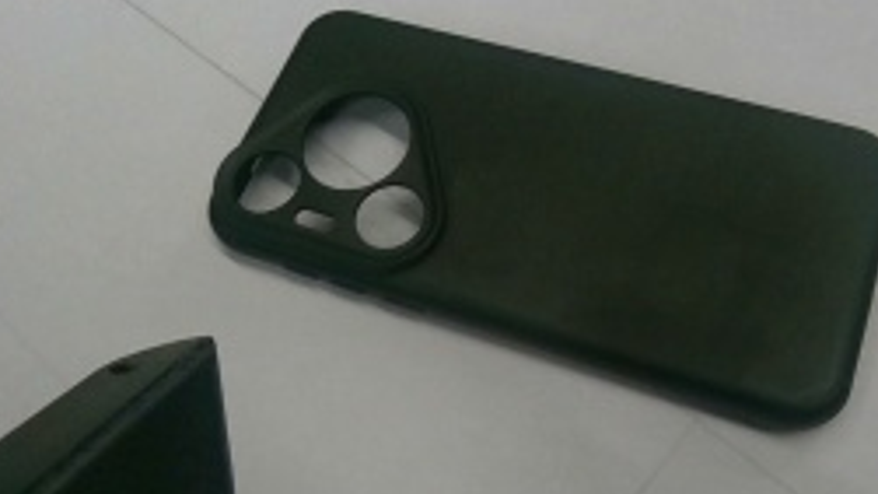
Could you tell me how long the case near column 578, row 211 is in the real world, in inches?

About 6.4 in

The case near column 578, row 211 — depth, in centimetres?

About 18.7 cm

